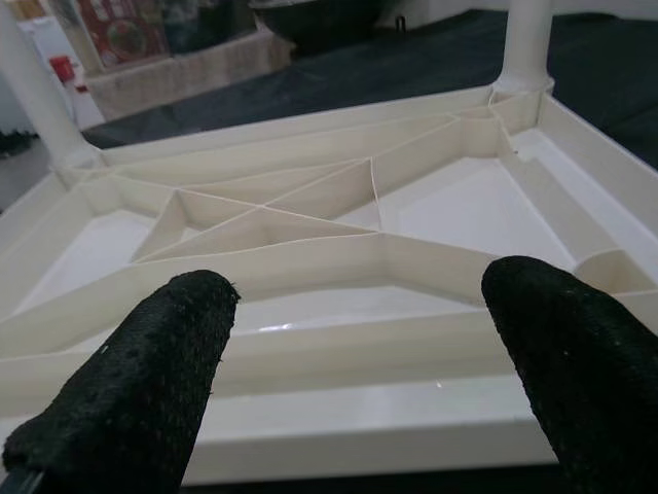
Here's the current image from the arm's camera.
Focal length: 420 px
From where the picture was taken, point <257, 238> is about twenty-two centimetres away.
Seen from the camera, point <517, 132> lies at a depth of thirty-one centimetres.
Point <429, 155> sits twenty-eight centimetres from the camera.
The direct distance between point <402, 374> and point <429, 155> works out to seventeen centimetres.
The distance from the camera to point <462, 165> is twenty-eight centimetres.
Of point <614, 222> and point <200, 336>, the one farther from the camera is point <614, 222>.
